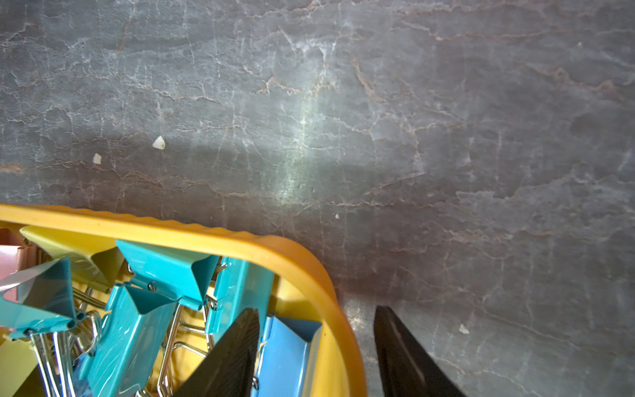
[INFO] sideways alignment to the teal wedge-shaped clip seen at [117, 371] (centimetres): 10.2 to the left
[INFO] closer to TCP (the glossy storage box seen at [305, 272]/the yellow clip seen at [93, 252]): glossy storage box
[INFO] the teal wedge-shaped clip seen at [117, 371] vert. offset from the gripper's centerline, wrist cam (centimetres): 3.9 down
